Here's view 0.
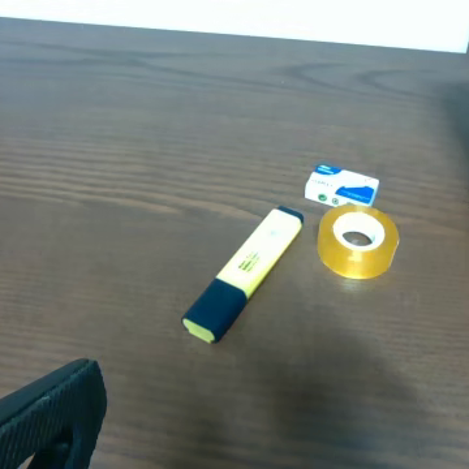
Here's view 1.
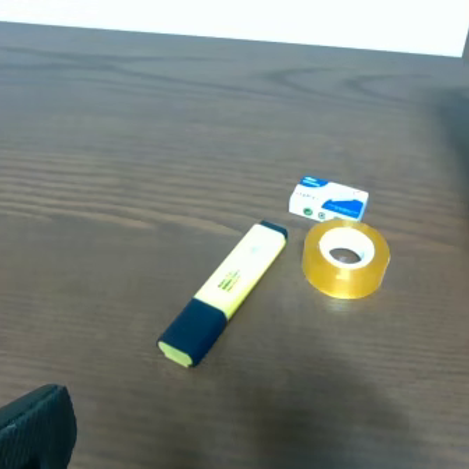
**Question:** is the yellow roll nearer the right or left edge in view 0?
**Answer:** right

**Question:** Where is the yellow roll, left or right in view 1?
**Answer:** right

